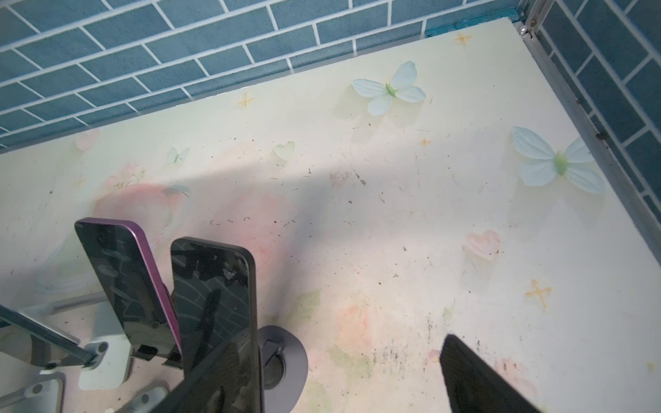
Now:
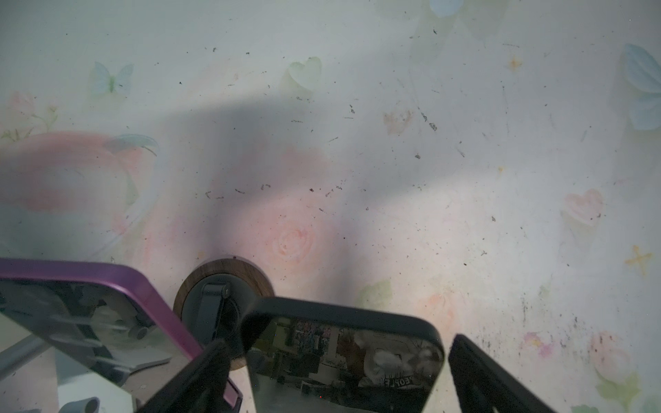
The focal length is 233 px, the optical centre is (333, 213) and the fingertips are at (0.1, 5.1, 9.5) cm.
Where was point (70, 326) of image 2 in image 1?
[107, 258]
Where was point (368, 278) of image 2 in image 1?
[304, 287]
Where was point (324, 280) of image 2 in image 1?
[273, 286]
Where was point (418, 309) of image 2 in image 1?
[338, 317]
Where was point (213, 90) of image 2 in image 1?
[229, 160]
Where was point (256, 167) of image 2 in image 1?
[243, 206]
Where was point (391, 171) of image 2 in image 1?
[330, 211]
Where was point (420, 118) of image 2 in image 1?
[355, 176]
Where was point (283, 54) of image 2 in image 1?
[273, 139]
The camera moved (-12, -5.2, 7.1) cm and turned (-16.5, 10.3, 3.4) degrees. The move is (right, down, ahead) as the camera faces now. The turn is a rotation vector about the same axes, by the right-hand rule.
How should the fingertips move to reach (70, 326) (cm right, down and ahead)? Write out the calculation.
In image 1: (107, 258)
Lens distortion: small
Without the rotation = (107, 258) rotated by (16.5, -10.3, -3.4) degrees = (18, 210)
Parallax in y = 210 - 326 = -116 px
Pixels from centre = 210 - 213 = -3 px
Depth = (focal length × move down - pixels from centre × move ahead) / parallax = (233 × (-5.2) - (-3) × 7.1) / (-116) = (-1211.6 - (-21.3)) / (-116) = -1190.3 / (-116) = 10.3 cm
Right of the camera ≈ -11.7 cm
Down from the camera ≈ 4.6 cm
From the fingertips = (right, down, depth) - fingertips = (-11.7, 4.6, 10.3) - (0.1, 5.1, 9.5) = (-11.8, -0.5, 0.8) cm
Is that point where the fingertips would close? no
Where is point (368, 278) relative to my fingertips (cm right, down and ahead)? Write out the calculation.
In image 1: (304, 287)
Lens distortion: small
Without the rotation = (304, 287) rotated by (16.5, -10.3, -3.4) degrees = (265, 222)
Parallax in x = 265 - 368 = -103 px
Pixels from centre = 265 - 333 = -68 px
Depth = (focal length × move right - pixels from centre × move ahead) / parallax = (233 × (-12) - (-68) × 7.1) / (-103) = (-2796 - (-482.8)) / (-103) = -2313.2 / (-103) = 22.5 cm
Right of the camera ≈ 3.4 cm
Down from the camera ≈ 5.8 cm
From the fingertips = (right, down, depth) - fingertips = (3.4, 5.8, 22.5) - (0.1, 5.1, 9.5) = (3.3, 0.7, 13.0) cm
Is that point where the fingertips would close? no
